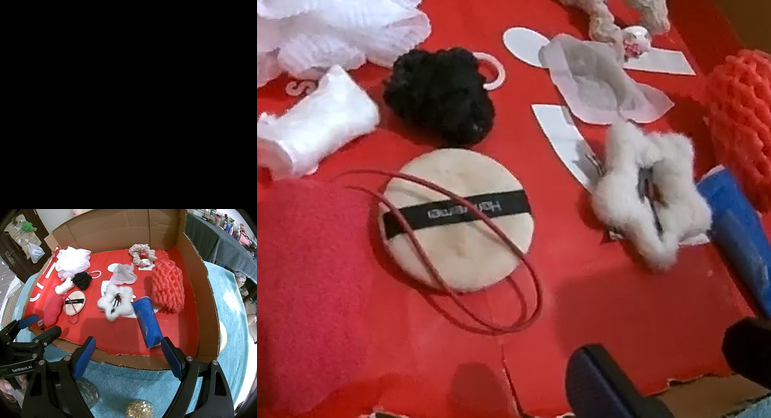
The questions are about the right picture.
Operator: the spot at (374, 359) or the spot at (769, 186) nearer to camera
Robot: The spot at (374, 359).
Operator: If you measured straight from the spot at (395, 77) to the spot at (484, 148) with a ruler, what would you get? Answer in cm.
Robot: Roughly 4.8 centimetres.
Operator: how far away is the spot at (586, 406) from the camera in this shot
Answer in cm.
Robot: Roughly 10.3 centimetres.
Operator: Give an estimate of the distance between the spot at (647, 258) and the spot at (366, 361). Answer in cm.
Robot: Roughly 11.7 centimetres.
